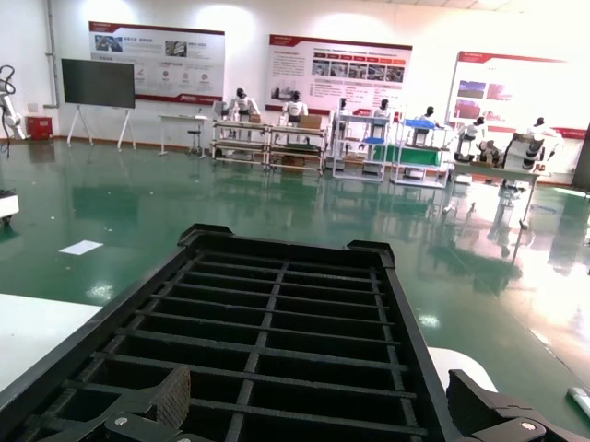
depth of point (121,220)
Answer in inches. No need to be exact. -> Roughly 128 inches
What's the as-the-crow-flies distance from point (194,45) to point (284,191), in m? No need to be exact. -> Roughly 3.62 meters
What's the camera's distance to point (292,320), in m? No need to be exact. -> Roughly 0.42 meters
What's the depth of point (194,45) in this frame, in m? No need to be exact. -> Roughly 6.56 meters
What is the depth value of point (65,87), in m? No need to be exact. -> Roughly 6.20 meters
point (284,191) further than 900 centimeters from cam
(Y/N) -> N
